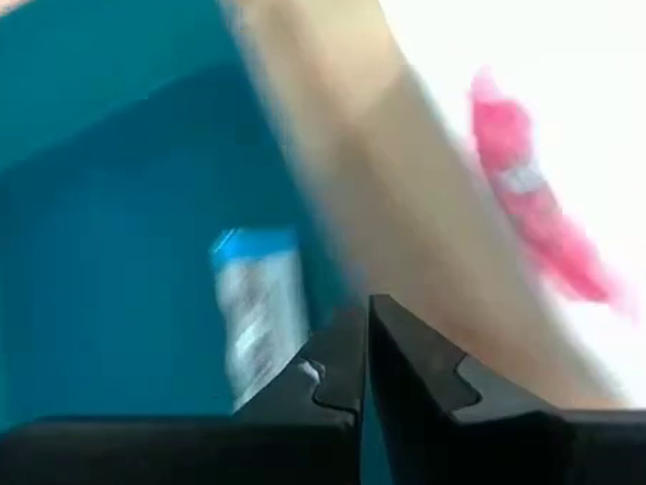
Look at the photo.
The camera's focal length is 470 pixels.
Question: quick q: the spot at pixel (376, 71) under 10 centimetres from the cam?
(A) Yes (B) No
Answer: (B) No

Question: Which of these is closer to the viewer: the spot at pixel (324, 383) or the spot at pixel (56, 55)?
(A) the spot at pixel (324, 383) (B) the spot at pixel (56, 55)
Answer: (A) the spot at pixel (324, 383)

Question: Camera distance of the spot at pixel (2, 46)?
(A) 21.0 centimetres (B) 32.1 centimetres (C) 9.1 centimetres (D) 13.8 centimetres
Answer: (A) 21.0 centimetres

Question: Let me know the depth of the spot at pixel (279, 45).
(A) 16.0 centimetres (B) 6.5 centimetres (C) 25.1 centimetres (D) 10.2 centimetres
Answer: (C) 25.1 centimetres

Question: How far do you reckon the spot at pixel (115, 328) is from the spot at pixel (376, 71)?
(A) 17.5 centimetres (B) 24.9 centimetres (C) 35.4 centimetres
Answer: (A) 17.5 centimetres

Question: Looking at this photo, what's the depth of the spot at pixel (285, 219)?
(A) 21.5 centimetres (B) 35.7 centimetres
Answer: (A) 21.5 centimetres

